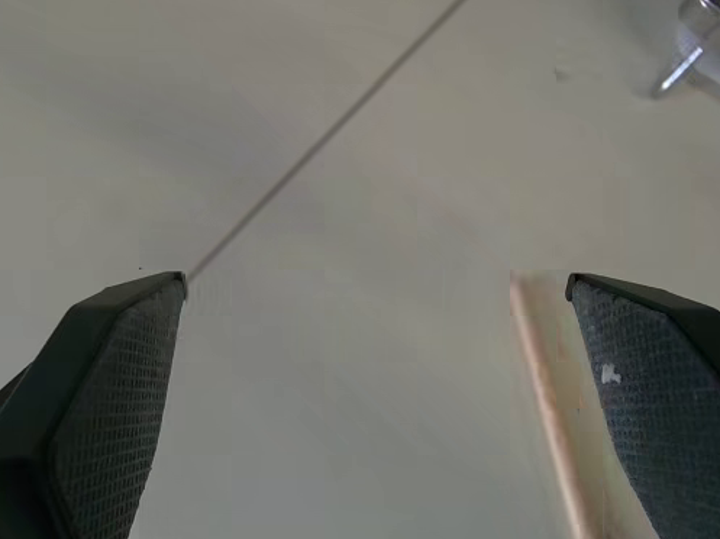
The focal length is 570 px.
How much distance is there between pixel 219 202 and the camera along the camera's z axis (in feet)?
0.58

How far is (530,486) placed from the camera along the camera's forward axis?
0.16m

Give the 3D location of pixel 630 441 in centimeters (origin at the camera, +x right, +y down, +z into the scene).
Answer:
(4.0, 2.5, 8.7)

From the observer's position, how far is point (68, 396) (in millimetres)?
60

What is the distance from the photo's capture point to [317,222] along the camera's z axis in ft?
0.58

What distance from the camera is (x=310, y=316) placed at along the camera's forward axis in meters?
0.17

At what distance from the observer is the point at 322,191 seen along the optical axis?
0.18 m

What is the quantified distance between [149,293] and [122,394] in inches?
0.71

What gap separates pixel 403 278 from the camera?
6.74 inches

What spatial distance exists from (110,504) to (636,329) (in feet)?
0.24

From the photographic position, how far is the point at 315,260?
0.17 metres

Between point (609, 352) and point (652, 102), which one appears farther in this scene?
point (652, 102)

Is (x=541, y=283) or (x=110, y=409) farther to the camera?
(x=541, y=283)

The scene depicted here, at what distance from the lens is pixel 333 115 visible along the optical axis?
187 millimetres

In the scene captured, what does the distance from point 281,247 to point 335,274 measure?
1.8cm

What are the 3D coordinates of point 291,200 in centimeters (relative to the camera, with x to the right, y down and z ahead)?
(-2.1, -2.2, 17.8)

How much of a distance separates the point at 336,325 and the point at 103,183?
0.09 metres

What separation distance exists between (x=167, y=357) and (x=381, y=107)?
0.406 ft

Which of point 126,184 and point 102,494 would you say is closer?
point 102,494

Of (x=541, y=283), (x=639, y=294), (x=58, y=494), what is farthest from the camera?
(x=541, y=283)

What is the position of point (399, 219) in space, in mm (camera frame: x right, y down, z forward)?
(12, -15, 177)

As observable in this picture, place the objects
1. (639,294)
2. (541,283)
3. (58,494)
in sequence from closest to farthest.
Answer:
(58,494)
(639,294)
(541,283)
